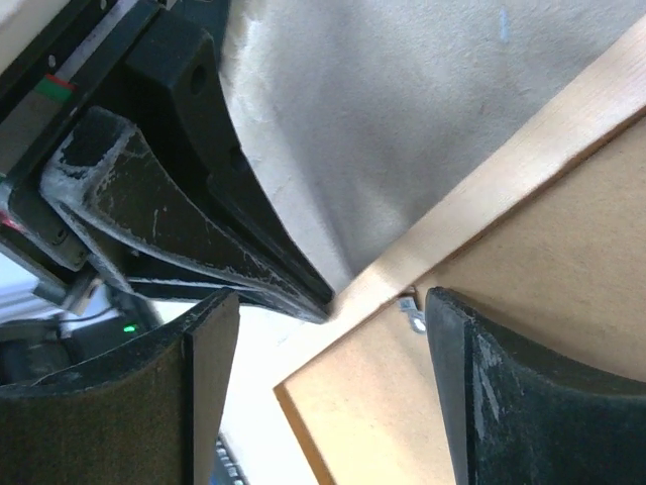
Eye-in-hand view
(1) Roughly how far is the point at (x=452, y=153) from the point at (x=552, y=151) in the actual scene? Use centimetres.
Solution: 4.4 cm.
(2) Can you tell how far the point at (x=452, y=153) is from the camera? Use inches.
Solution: 5.7 in.
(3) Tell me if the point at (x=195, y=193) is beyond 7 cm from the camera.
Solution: Yes.
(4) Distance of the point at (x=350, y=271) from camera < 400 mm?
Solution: Yes.
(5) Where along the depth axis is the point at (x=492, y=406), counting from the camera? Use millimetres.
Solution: 88 mm.
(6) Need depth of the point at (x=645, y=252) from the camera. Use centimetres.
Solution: 10.1 cm.
